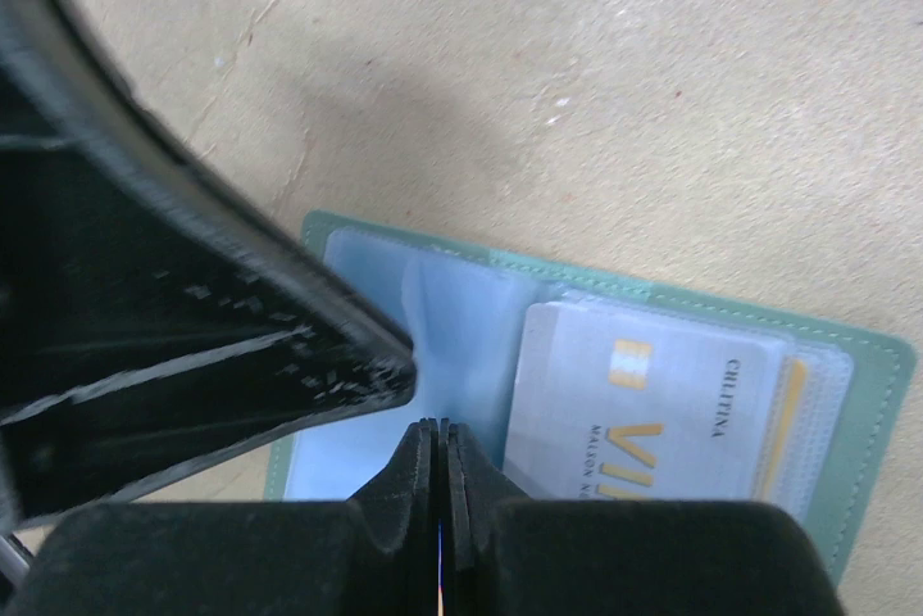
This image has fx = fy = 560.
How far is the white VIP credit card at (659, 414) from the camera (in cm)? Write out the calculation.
Physical size ~ 5.9 cm
Opposite edges: (514, 390), (772, 433)
Size in the image = sqrt((772 - 514)**2 + (433 - 390)**2) = 262 px
Depth = focal length * physical size / size in the image = 560 * 5.9 / 262 = 12.6 cm
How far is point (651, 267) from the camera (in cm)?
14.3
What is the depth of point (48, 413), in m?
0.09
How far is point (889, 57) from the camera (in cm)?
12.3
